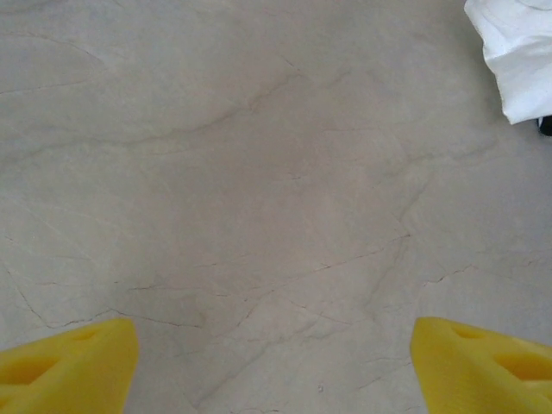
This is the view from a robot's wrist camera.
In the approach direction, what's the distance between the fingertips and the inside-out t-shirt located at 517,60? Use a full sentence. Answer: Along where the gripper points, the separation between its tips and the inside-out t-shirt located at 517,60 is 13.3 in.
quick one: wrist camera frame, up or down for the fingers to point at the inside-out t-shirt located at 517,60
Use a full sentence. Answer: In the gripper's camera frame, the direction toward the inside-out t-shirt located at 517,60 is up.
Is the gripper more to the left than the inside-out t-shirt located at 517,60 is? Answer: Yes
